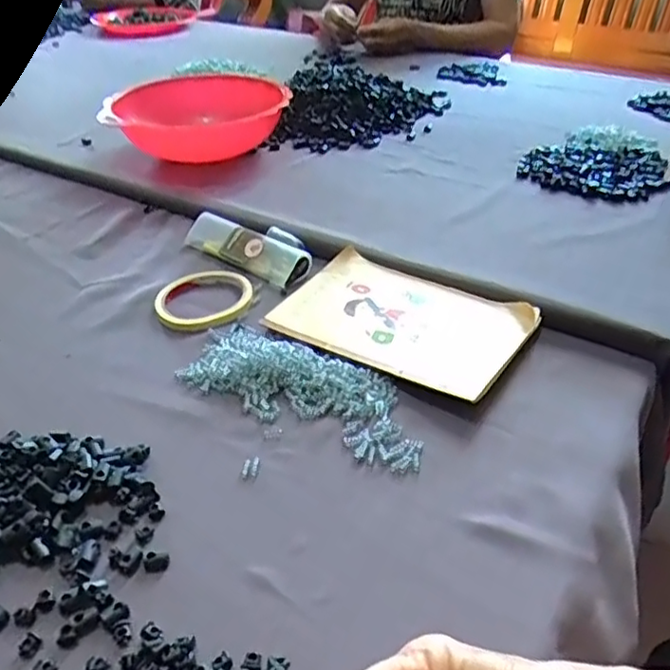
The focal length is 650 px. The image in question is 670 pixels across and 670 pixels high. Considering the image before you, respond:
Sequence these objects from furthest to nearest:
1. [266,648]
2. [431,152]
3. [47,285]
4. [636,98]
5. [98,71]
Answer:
[98,71], [636,98], [431,152], [47,285], [266,648]

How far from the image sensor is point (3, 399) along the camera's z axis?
51.8 centimetres

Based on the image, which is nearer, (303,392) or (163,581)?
(163,581)

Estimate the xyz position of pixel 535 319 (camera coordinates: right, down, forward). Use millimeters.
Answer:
(177, -14, 569)

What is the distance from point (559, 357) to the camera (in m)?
0.552

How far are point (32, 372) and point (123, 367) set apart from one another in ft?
0.253

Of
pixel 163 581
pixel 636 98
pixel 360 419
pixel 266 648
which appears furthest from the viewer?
pixel 636 98

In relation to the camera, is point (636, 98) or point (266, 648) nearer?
point (266, 648)

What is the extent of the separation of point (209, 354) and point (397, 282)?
199 mm

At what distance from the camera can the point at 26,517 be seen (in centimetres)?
39.9

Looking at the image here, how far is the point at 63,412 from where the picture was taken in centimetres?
50.2

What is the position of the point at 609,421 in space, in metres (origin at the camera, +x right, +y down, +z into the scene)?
(0.209, 0.066, 0.491)

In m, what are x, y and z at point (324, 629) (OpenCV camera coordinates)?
(-0.006, 0.161, 0.352)

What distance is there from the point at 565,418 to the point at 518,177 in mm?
442

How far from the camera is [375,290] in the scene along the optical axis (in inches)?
24.50

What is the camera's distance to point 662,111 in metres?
1.080

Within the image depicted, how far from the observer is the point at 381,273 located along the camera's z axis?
0.646 meters

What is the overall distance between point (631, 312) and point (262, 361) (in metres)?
0.326

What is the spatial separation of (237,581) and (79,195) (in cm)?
64.6

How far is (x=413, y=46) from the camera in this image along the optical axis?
1.483 m

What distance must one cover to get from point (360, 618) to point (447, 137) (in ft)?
2.624

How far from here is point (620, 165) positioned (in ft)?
2.745

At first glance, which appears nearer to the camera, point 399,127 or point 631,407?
point 631,407
